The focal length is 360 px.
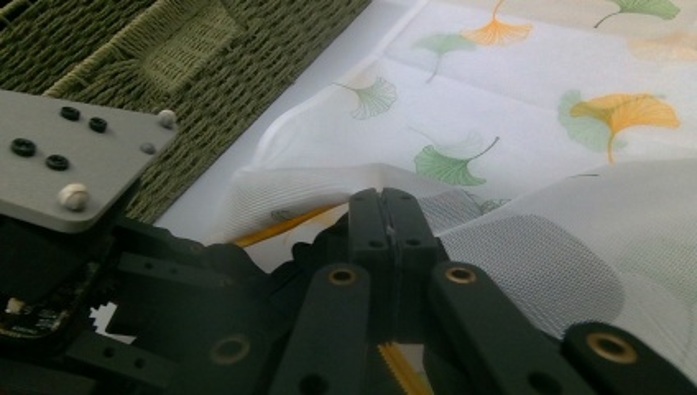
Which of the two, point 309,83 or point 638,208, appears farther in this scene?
point 309,83

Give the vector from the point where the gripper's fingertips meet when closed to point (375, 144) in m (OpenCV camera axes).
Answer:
(0.013, -0.047, 0.164)

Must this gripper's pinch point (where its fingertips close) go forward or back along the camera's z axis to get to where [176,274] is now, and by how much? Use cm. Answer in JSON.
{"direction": "forward", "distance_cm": 4.0}

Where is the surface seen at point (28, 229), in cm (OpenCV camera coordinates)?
(-7.9, 0.8, 8.8)

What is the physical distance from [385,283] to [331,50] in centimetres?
31.9

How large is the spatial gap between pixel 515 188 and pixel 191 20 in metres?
0.261

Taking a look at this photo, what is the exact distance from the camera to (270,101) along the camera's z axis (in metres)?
0.337

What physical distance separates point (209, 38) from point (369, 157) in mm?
157

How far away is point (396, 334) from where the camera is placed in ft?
0.274

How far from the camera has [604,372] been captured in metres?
0.049

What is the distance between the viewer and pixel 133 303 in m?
0.148

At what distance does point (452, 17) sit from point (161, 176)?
0.947ft

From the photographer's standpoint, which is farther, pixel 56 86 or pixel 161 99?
pixel 161 99

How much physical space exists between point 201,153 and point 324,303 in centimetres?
28.3

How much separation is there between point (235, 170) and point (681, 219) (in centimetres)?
30.1

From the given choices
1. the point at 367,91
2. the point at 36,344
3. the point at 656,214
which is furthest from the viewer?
the point at 367,91

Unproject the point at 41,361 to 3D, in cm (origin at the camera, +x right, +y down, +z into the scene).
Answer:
(-8.8, 4.7, 10.2)

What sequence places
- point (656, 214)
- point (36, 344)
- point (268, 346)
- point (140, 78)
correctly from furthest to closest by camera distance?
point (140, 78) → point (656, 214) → point (36, 344) → point (268, 346)

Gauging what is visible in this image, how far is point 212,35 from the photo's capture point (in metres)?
0.282

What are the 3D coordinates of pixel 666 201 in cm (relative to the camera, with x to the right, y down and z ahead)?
(17.0, 0.2, 18.9)

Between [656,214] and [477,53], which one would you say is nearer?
[656,214]

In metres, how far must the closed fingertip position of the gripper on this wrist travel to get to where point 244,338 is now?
0.062

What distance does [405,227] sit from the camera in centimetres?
8.9

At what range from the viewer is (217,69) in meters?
0.295

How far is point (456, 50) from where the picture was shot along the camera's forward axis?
29.8cm

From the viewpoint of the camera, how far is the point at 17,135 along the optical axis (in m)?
0.082

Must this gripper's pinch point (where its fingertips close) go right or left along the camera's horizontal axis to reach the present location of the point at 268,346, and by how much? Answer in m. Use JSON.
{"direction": "left", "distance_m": 0.021}
